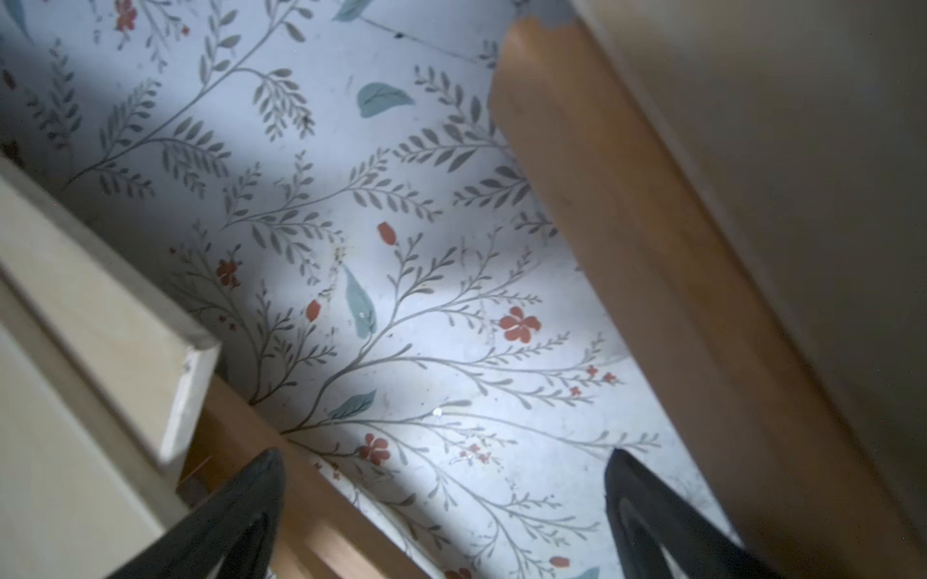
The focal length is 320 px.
Tell me the end-effector-frame translation to the pale plywood board at 140,346. (in centimetres) left by 9.7 centimeters, then up by 2.7 centimeters, then forward by 1.9 centimeters
